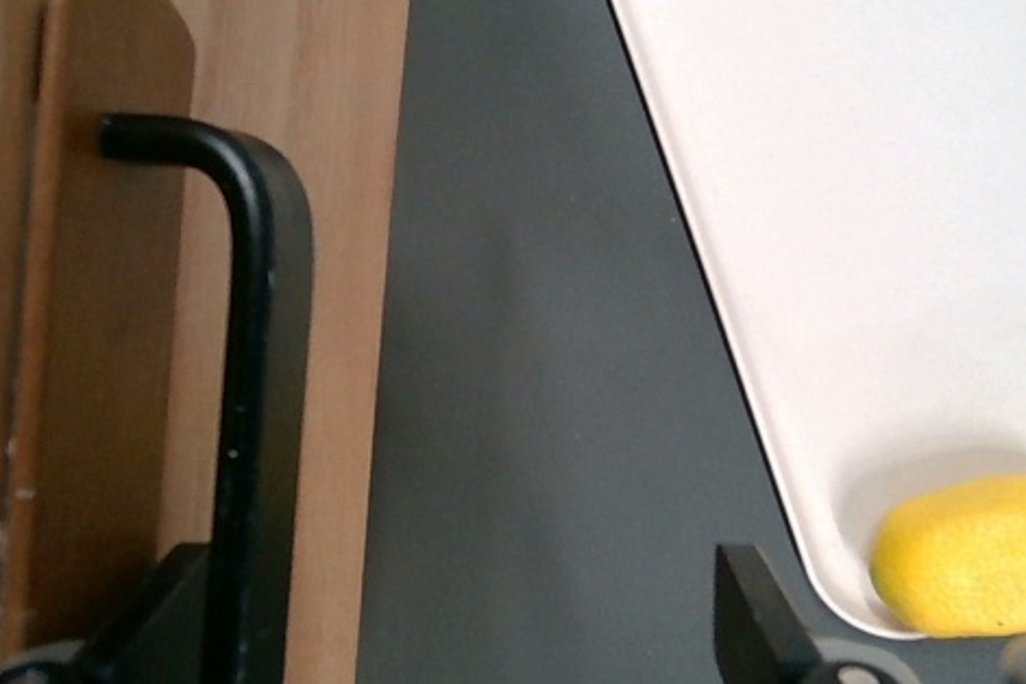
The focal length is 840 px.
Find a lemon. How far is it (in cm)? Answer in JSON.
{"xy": [992, 554], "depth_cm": 29.4}
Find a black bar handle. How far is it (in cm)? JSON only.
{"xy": [255, 181], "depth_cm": 12.3}
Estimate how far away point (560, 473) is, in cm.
39.0
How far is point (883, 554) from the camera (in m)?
0.32
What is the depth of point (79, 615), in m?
0.13
